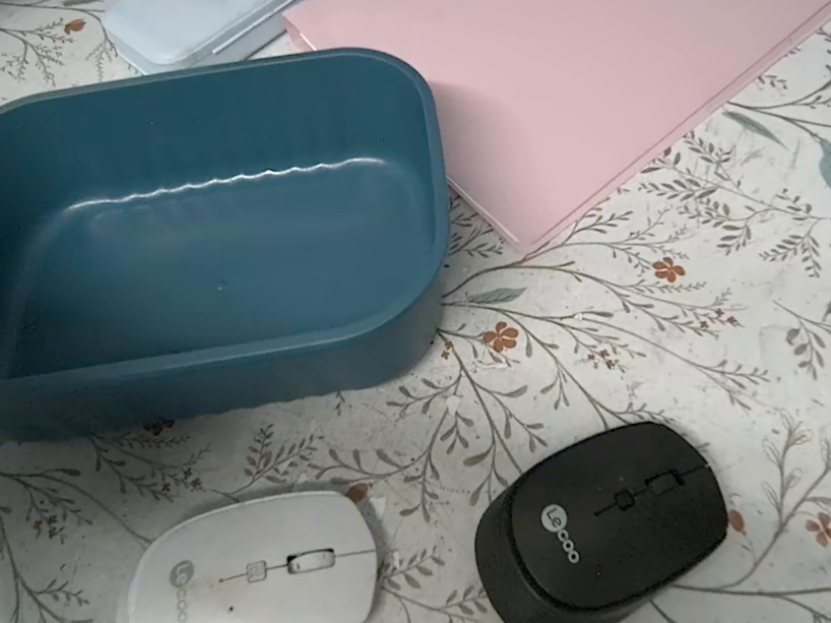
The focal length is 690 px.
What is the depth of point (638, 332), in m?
0.325
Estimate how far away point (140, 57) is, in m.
0.427
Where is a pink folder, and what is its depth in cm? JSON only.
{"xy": [596, 3], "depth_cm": 44.9}
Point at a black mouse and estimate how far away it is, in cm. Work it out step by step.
Location: (610, 519)
Endpoints: (492, 603), (700, 454)
Size in pixels = sqrt((700 - 492)^2 + (603 - 454)^2) = 256 px
Real size: about 9.7 cm
Distance = focal length * real size / size in pixels = 690 * 9.7 / 256 = 26.1 cm
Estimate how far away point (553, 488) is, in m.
0.257
